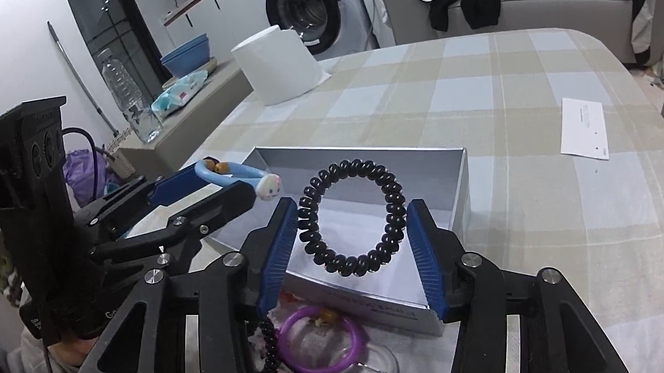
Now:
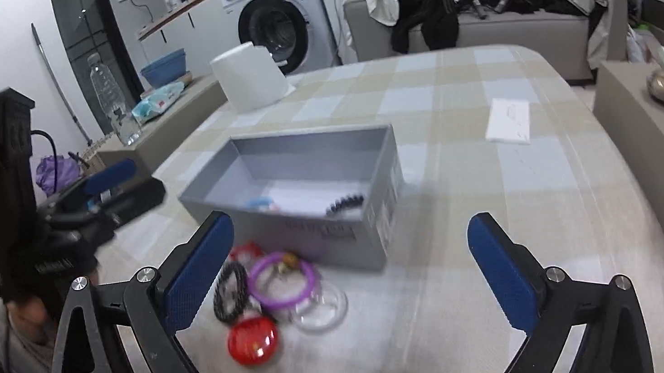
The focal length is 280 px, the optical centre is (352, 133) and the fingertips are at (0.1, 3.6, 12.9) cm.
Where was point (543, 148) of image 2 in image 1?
[623, 167]
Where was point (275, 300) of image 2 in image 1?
[311, 367]
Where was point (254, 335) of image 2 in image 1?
out of view
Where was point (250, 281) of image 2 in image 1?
[282, 338]
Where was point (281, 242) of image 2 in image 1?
[319, 299]
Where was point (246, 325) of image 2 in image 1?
out of view
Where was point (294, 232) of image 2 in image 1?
[337, 298]
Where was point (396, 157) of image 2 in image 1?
[467, 188]
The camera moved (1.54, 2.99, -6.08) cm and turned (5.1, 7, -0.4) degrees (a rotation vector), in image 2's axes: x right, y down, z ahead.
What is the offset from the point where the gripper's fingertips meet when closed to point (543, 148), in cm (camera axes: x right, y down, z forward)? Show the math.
Same point in image 1: (623, 167)
Lens distortion: too large to triangulate
Depth: about 23.2 cm
Right of the camera: about 19.0 cm
Down from the camera: about 1.5 cm
Offset = (right, down, depth) - fingertips = (19.0, 1.5, 23.2) - (0.1, 3.6, 12.9) = (18.9, -2.1, 10.3) cm
Between the fingers? no
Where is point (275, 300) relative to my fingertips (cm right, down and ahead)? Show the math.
Same point in image 1: (311, 367)
Lens distortion: too large to triangulate
Depth: about 16.2 cm
Right of the camera: about -5.3 cm
Down from the camera: about 11.5 cm
Offset = (right, down, depth) - fingertips = (-5.3, 11.5, 16.2) - (0.1, 3.6, 12.9) = (-5.4, 7.9, 3.3) cm
Between the fingers? no
